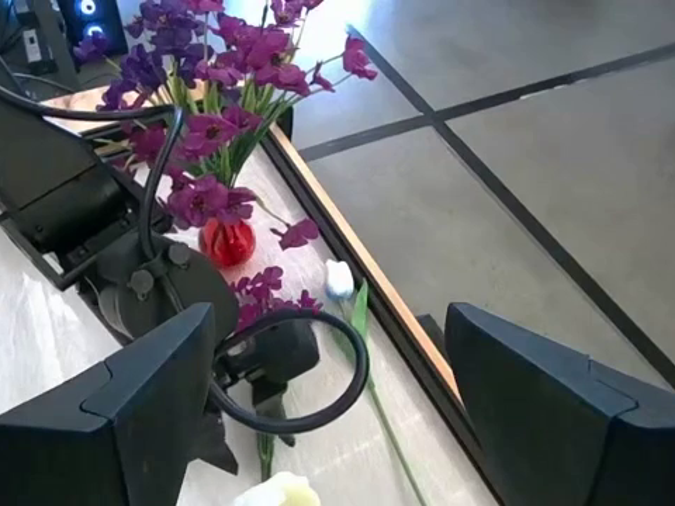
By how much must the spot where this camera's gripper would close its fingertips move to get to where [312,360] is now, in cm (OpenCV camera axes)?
(-1.9, 6.0, 22.0)

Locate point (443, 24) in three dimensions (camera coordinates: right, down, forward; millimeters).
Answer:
(593, -1286, 2605)

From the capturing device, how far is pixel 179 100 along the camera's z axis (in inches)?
14.89

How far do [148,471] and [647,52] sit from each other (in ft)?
11.107

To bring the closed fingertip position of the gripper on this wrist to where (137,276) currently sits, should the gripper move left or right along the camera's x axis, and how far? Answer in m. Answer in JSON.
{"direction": "left", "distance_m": 0.110}

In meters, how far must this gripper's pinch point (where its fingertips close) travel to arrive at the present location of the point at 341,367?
0.409

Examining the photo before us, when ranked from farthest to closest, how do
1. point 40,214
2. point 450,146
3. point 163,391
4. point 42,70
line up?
1. point 450,146
2. point 42,70
3. point 40,214
4. point 163,391

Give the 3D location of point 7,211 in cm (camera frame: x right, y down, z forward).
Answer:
(-19.4, -2.4, 25.1)

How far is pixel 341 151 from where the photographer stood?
192.6 centimetres

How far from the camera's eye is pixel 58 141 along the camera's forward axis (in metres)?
0.265

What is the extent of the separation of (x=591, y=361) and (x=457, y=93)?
7.821ft

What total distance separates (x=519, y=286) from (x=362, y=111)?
1012 mm

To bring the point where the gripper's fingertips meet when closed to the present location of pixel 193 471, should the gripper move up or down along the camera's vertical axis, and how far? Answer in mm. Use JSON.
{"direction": "down", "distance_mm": 191}

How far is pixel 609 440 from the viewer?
64mm

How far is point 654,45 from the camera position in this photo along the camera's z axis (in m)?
2.748

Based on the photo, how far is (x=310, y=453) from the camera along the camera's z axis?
45.2cm

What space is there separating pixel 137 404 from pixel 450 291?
161.8cm

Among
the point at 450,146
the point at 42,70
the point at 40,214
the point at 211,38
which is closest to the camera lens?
the point at 40,214

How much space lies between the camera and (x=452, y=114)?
85.31 inches

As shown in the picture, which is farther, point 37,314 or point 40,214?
point 37,314

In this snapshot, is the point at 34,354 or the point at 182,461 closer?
the point at 182,461

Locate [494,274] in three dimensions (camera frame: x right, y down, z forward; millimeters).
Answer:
(558, 77, 1692)

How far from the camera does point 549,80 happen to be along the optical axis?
95.40 inches

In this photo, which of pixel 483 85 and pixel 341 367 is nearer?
pixel 341 367

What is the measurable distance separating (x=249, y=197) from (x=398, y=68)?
2.203m

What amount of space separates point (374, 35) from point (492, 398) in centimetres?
264.1

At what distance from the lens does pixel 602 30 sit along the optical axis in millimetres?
2782
